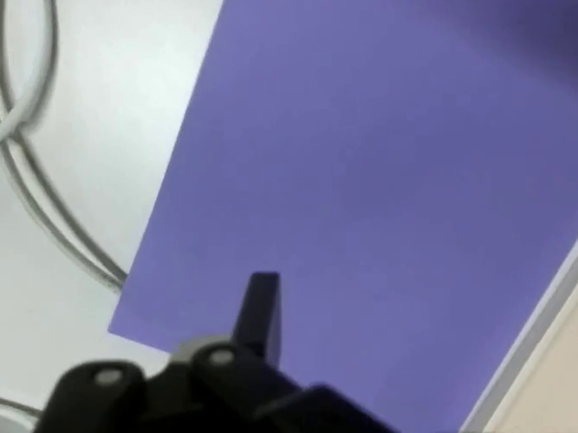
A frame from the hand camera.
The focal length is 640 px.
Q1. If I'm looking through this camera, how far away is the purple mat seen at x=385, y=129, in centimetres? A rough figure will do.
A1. 40cm

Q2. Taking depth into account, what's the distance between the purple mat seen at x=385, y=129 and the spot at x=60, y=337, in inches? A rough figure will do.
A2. 12in

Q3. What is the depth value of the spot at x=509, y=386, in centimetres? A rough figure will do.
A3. 43cm

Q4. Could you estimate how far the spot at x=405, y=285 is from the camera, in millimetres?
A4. 426mm

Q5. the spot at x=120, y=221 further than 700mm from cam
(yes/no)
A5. No

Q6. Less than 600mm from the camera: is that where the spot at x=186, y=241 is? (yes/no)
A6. Yes

